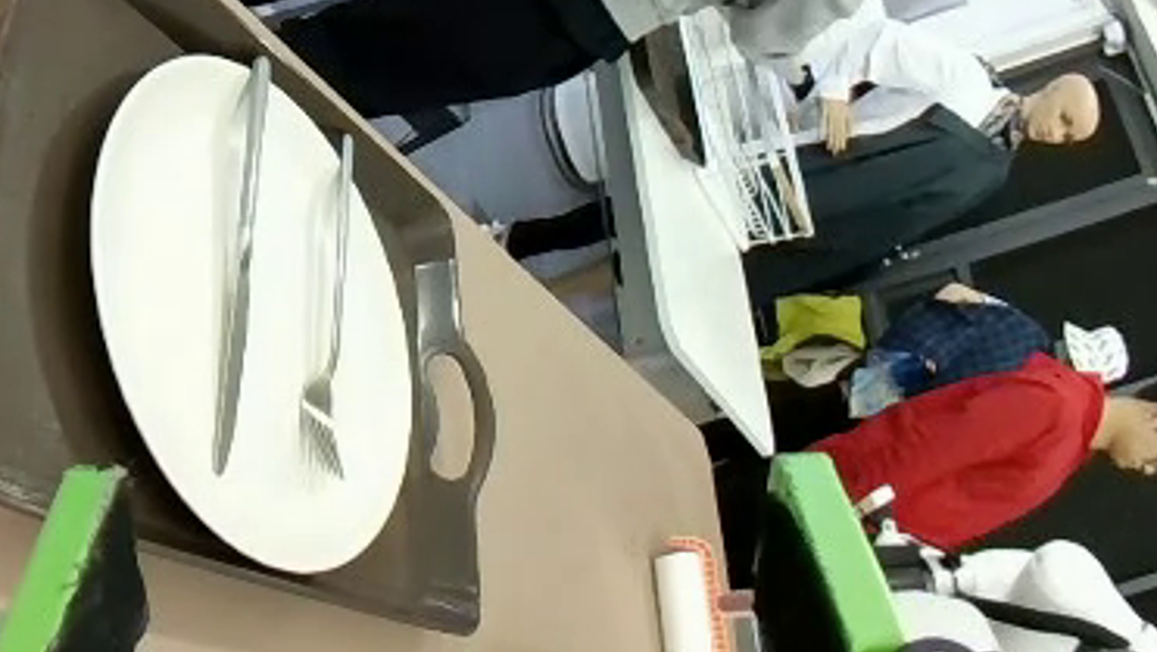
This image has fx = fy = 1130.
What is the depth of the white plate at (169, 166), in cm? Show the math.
Real size: about 25.0 cm
Edges: (181, 61), (320, 569)
Size in pixels = sqrt((320 - 181)^2 + (569 - 61)^2) = 527 px
Depth = focal length * real size / size in pixels = 1130 * 25.0 / 527 = 53.6 cm
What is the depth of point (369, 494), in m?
0.572
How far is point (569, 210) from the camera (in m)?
3.217
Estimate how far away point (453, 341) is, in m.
0.720
